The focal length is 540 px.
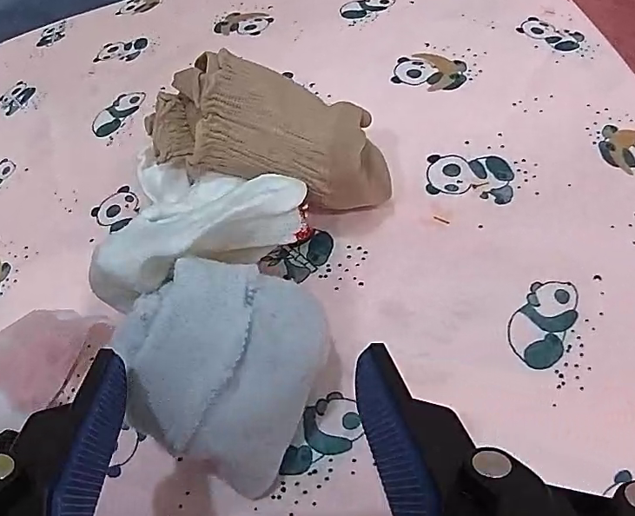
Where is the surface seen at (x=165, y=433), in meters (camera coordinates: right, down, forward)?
(-0.036, 0.044, 0.124)

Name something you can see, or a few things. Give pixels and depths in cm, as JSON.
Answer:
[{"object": "socks", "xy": [229, 379], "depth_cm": 12.8}]

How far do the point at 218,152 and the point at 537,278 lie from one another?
0.11 metres

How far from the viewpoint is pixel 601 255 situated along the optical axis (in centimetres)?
17.0

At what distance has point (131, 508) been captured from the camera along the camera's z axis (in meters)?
0.14

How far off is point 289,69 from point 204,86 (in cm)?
9.0

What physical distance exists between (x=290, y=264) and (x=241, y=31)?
6.34 inches

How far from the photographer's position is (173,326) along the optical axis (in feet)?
0.42

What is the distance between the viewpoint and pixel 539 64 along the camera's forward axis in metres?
0.23

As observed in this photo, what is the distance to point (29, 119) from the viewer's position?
0.27 metres

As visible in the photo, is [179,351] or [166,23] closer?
[179,351]

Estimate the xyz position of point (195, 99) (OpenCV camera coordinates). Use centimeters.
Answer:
(-4.1, -5.4, 17.4)

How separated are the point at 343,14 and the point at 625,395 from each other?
0.765 feet

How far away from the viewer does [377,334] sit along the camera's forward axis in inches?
6.62

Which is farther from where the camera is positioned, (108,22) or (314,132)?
(108,22)

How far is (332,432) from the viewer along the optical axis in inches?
5.99

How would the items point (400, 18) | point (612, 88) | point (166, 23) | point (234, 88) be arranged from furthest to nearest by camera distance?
point (166, 23) > point (400, 18) > point (612, 88) > point (234, 88)

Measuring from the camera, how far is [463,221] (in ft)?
0.61
